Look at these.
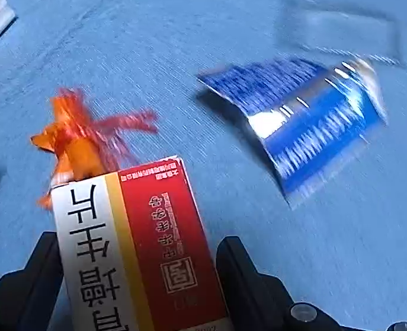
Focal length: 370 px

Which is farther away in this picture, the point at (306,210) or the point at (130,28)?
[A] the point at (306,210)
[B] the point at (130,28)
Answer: [B] the point at (130,28)
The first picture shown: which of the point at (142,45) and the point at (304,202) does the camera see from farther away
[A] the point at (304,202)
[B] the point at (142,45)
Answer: [B] the point at (142,45)
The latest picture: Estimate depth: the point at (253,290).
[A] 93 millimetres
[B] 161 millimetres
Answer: [A] 93 millimetres
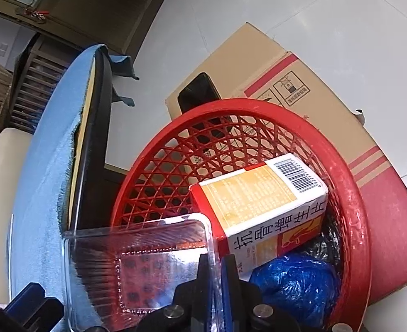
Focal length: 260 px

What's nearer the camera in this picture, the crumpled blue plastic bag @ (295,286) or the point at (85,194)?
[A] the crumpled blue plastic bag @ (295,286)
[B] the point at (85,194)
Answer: [A] the crumpled blue plastic bag @ (295,286)
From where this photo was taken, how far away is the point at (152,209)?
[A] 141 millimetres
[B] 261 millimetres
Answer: [B] 261 millimetres
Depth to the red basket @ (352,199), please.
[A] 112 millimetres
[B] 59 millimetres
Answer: [A] 112 millimetres
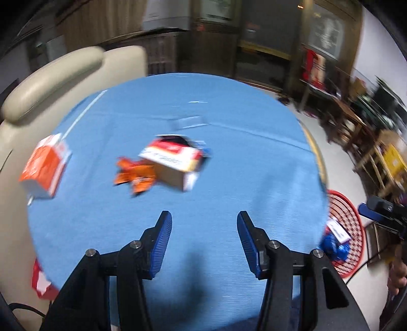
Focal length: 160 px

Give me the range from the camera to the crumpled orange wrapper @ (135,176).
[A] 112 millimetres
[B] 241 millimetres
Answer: [B] 241 millimetres
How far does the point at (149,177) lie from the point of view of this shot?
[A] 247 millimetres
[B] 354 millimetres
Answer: [A] 247 millimetres
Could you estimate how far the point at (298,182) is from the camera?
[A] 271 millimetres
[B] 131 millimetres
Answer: [A] 271 millimetres
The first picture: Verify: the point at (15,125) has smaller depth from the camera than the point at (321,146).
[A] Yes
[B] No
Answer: [B] No
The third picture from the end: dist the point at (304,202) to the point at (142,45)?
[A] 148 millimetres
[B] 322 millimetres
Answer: [A] 148 millimetres
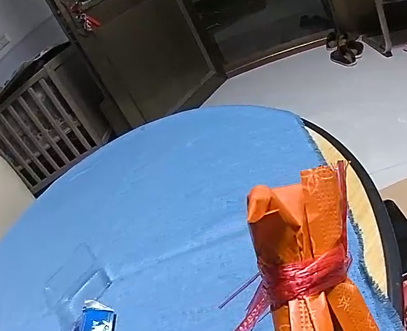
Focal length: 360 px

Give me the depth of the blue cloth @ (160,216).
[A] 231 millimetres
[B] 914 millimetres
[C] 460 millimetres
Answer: [C] 460 millimetres
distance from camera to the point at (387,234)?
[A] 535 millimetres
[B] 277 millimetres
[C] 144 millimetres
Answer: [B] 277 millimetres
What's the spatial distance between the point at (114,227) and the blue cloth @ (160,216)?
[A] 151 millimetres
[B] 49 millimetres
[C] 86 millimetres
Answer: [C] 86 millimetres
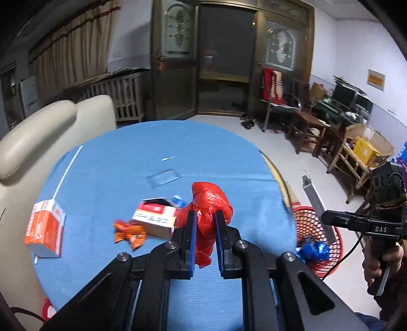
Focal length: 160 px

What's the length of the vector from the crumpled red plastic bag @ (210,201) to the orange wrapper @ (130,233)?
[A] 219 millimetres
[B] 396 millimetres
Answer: [A] 219 millimetres
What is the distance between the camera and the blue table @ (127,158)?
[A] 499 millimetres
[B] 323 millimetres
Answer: [A] 499 millimetres
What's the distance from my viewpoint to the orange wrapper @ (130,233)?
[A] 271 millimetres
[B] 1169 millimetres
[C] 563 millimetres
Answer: [A] 271 millimetres
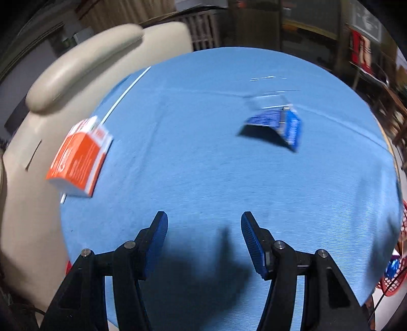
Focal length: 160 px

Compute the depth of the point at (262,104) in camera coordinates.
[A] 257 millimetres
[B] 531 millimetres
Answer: [A] 257 millimetres
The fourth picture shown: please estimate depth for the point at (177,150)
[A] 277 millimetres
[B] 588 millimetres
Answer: [B] 588 millimetres
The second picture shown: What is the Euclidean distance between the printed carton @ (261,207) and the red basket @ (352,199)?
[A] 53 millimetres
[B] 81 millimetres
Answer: [A] 53 millimetres
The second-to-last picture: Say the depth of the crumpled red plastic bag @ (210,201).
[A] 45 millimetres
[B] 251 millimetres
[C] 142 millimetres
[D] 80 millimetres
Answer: [C] 142 millimetres
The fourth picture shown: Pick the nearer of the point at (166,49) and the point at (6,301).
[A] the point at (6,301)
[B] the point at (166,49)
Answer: [A] the point at (6,301)
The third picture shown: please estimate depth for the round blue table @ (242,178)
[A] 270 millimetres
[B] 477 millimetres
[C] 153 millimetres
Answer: [A] 270 millimetres
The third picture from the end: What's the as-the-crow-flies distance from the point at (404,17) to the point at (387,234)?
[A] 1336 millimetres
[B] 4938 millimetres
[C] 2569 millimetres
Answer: [C] 2569 millimetres
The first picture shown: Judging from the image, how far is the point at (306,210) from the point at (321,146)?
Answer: 31 millimetres
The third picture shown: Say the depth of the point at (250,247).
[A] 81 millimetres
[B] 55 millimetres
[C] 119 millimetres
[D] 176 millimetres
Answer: [A] 81 millimetres
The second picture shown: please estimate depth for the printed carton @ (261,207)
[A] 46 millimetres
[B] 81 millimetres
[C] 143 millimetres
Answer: [C] 143 millimetres
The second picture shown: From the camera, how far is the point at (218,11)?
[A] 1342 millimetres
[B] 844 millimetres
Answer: [A] 1342 millimetres
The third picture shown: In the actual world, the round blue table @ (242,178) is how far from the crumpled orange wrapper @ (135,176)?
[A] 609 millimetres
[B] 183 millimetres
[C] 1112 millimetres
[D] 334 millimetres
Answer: [B] 183 millimetres
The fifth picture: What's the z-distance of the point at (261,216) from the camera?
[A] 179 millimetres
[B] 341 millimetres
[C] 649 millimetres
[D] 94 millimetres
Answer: [B] 341 millimetres
